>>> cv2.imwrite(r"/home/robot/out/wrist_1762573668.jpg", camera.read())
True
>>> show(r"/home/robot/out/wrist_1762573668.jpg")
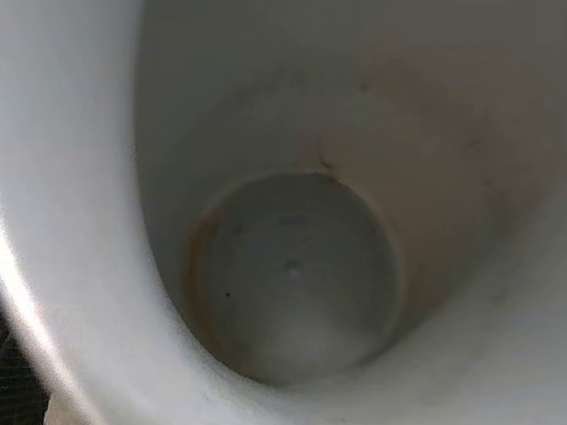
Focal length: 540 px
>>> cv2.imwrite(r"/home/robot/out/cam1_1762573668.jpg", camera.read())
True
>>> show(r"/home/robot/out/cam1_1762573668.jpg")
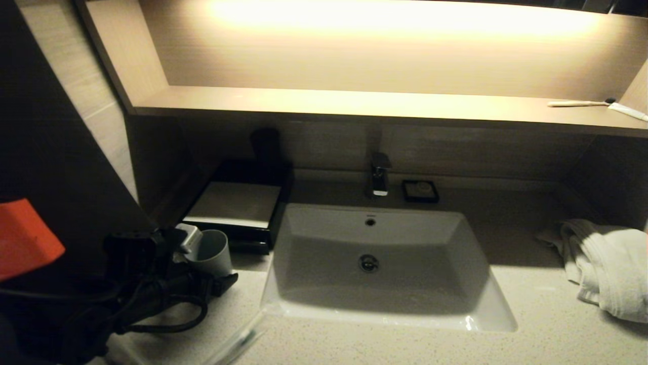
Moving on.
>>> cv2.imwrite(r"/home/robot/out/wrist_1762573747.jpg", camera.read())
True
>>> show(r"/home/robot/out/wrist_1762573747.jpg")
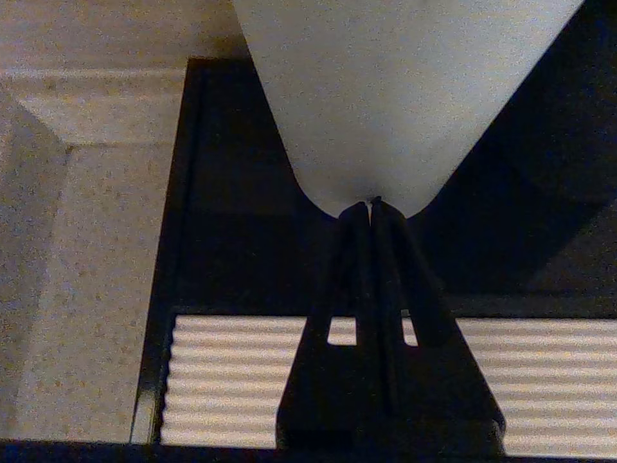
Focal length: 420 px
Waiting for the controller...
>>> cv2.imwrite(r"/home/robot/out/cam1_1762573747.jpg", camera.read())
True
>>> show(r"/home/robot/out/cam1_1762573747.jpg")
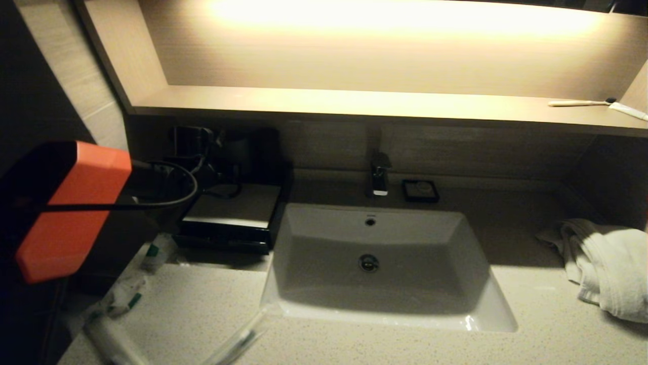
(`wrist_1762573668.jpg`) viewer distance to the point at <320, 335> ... 0.135 metres
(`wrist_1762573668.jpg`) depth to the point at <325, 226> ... 0.141 metres
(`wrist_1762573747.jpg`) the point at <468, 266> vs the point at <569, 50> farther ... The point at <468, 266>
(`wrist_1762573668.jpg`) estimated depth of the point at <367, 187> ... 0.136 metres
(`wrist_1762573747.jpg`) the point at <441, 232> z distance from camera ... 0.157 metres
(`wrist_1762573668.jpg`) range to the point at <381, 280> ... 0.139 metres
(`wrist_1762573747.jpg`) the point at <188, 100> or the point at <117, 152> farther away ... The point at <117, 152>
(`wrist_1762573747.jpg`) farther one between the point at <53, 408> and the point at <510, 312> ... The point at <53, 408>
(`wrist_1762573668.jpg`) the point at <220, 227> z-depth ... 0.138 metres
